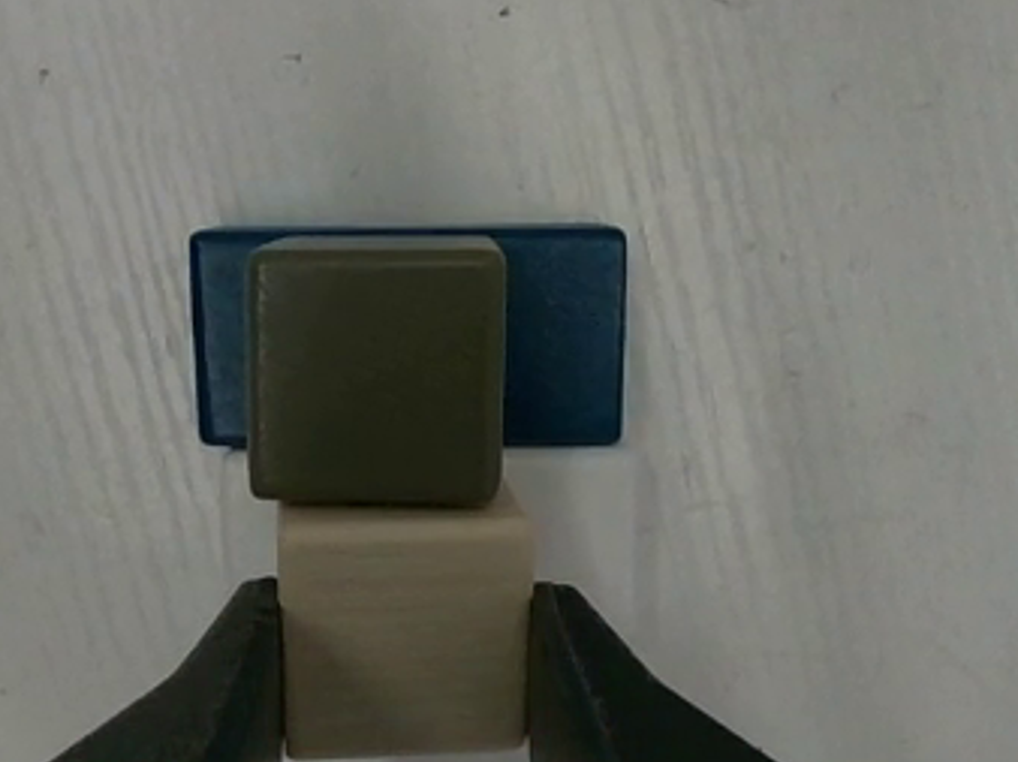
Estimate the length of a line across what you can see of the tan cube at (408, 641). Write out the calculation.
Real size: about 2.9 cm
Endpoints: (402, 509), (414, 753)
Size in the image = sqrt((414 - 402)^2 + (753 - 509)^2) = 244 px
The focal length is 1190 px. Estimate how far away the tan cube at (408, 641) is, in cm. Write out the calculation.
Distance from the camera = focal length * real size / size in the image = 1190 * 2.9 / 244 = 14.1 cm
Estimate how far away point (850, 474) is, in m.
0.178
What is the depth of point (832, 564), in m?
0.181
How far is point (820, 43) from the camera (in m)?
0.165
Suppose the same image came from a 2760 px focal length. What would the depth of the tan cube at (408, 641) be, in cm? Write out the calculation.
Distance from the camera = focal length * real size / size in the image = 2760 * 2.9 / 244 = 32.8 cm
